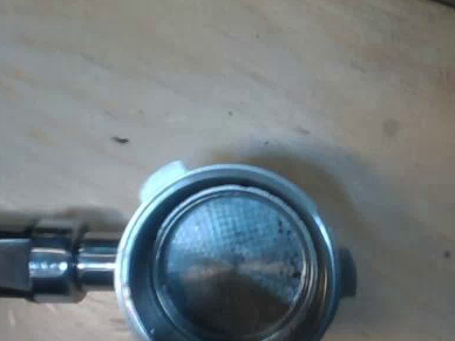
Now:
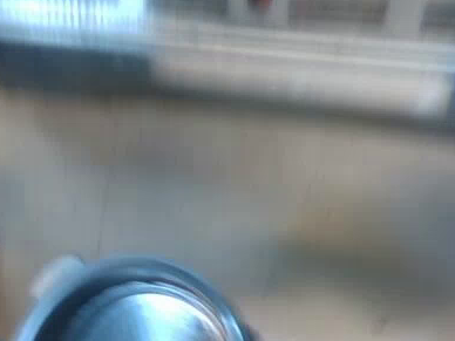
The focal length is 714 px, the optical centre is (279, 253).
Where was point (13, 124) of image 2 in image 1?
out of view
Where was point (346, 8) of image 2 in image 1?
out of view
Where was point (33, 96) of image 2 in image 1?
out of view
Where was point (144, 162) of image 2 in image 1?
out of view
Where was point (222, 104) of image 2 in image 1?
out of view
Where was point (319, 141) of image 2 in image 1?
out of view
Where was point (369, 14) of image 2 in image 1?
out of view
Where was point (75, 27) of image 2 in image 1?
out of view
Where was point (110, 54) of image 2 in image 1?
out of view
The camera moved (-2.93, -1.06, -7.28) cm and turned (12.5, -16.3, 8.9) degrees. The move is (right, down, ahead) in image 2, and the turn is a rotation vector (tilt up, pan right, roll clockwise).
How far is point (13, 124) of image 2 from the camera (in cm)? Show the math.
Match in image 1: out of view, so can't triangulate
Depth by eye ≈ 37.6 cm
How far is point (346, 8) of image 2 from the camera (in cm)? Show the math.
Match in image 1: out of view, so can't triangulate
Depth by eye ≈ 25.3 cm
